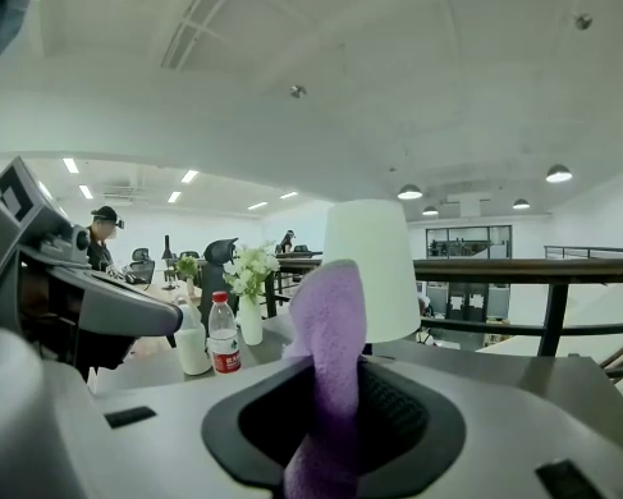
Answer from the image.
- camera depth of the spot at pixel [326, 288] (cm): 10.3
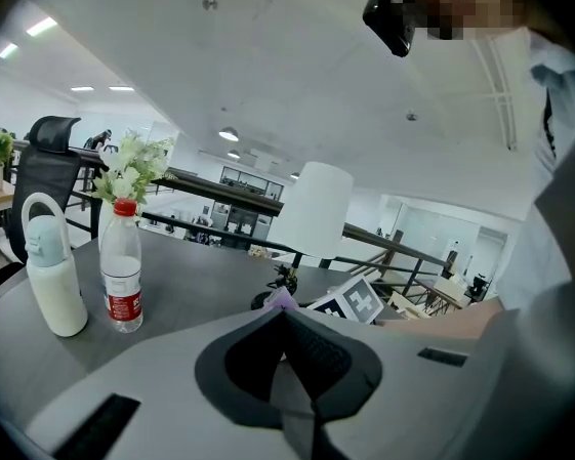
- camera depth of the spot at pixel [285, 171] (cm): 715.5
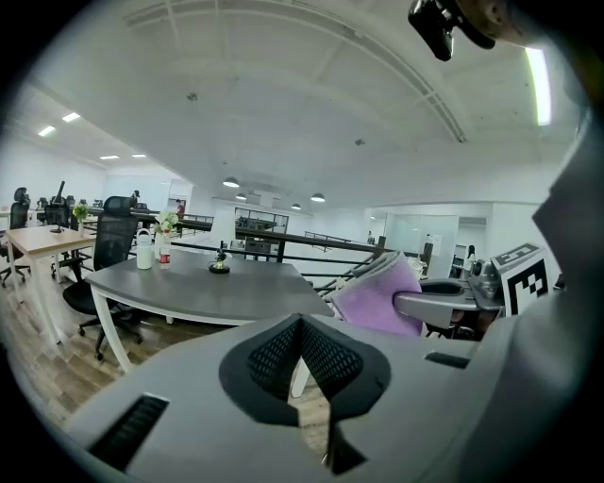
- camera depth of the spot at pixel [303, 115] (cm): 247.4
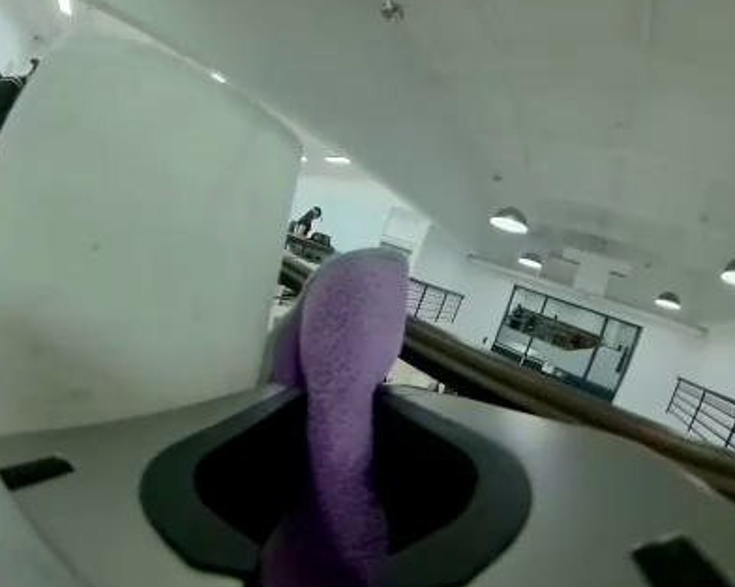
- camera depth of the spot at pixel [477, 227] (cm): 589.2
